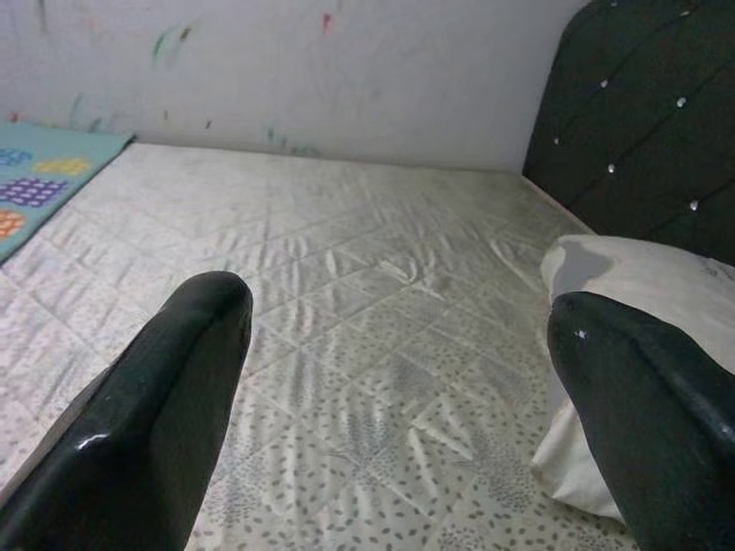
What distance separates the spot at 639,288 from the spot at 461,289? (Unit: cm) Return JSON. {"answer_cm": 30.7}
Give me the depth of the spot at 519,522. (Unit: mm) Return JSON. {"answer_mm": 479}
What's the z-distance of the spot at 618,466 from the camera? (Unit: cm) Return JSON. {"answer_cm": 7.9}
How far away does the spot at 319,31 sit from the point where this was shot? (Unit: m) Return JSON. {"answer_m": 1.277}
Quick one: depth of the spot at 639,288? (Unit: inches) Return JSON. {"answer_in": 24.9}
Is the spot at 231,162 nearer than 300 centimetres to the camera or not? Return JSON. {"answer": true}
